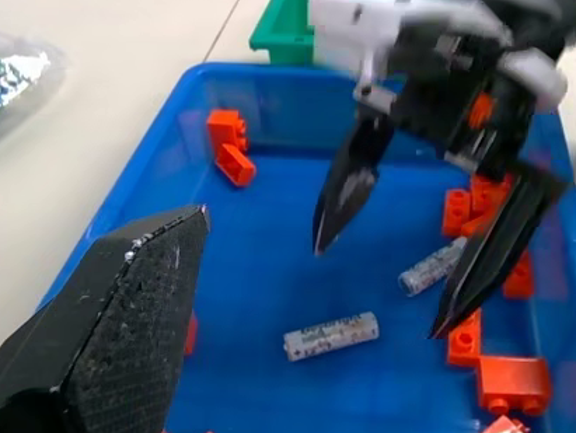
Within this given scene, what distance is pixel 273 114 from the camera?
0.383 meters

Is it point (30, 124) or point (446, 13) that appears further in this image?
point (30, 124)

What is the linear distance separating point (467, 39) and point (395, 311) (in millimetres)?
149

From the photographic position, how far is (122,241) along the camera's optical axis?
0.079m

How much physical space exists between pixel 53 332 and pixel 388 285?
25.2 cm

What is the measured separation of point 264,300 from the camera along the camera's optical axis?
307 millimetres

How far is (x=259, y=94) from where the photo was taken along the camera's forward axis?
1.233ft

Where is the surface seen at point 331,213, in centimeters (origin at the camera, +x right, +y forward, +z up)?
(2.1, 26.1, 0.2)

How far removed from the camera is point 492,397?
0.241 m

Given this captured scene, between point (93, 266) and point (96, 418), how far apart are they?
1.9cm

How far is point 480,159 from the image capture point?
0.211 meters

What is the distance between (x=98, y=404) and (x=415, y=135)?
0.178 metres

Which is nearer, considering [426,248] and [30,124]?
[426,248]

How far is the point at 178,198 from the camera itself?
35.4 centimetres

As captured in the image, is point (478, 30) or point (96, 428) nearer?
point (96, 428)

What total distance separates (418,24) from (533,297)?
0.537 ft

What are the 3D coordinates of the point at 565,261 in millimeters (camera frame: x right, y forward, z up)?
(125, 240, -21)

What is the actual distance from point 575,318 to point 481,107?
0.318ft

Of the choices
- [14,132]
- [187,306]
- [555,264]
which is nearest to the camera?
[187,306]

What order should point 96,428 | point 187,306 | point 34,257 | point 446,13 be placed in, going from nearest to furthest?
point 96,428 < point 187,306 < point 446,13 < point 34,257

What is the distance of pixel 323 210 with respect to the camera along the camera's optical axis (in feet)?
0.860

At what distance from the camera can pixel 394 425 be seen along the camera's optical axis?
250 mm

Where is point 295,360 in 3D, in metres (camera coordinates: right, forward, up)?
(0.004, 0.279, -0.071)
